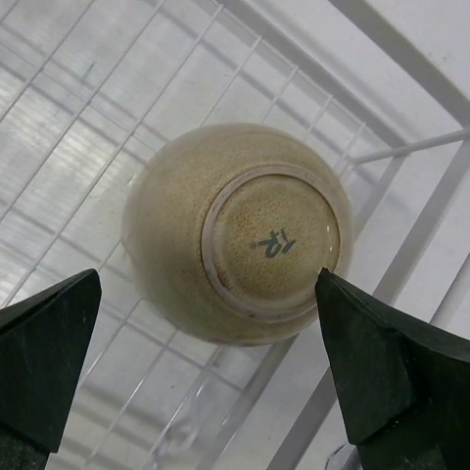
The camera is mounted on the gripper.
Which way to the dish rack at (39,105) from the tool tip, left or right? left
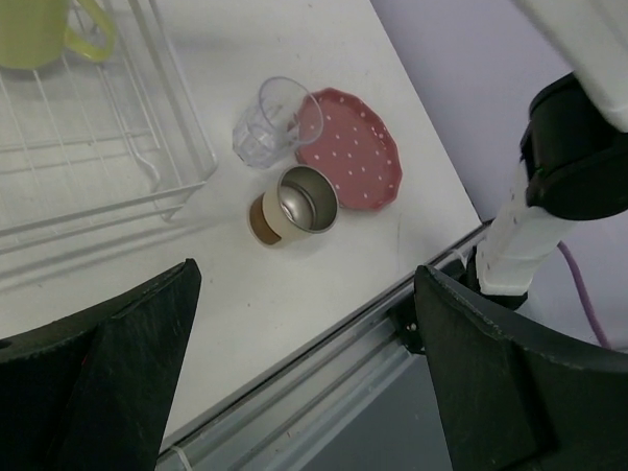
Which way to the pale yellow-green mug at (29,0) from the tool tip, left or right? left
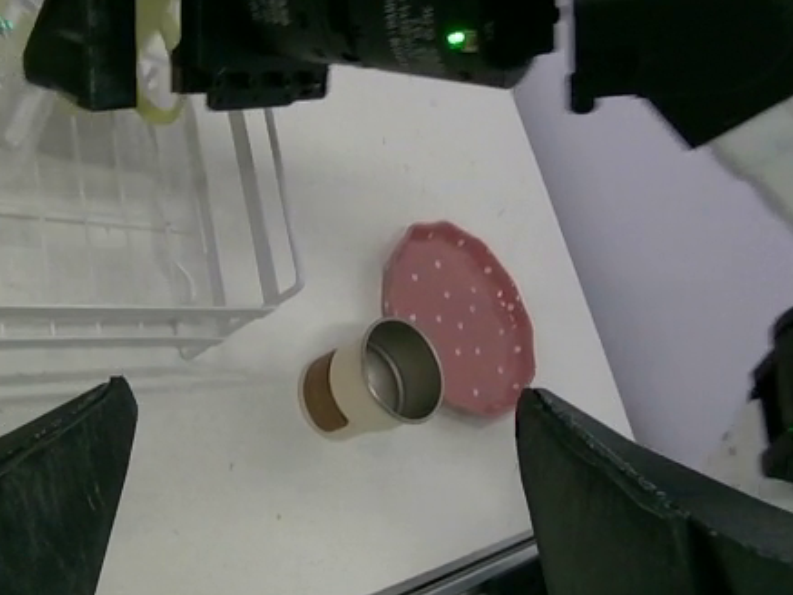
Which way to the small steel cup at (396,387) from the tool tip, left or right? right
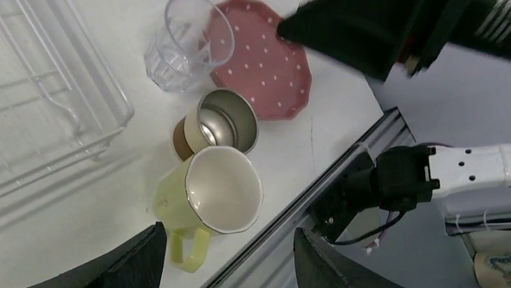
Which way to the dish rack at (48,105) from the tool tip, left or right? left
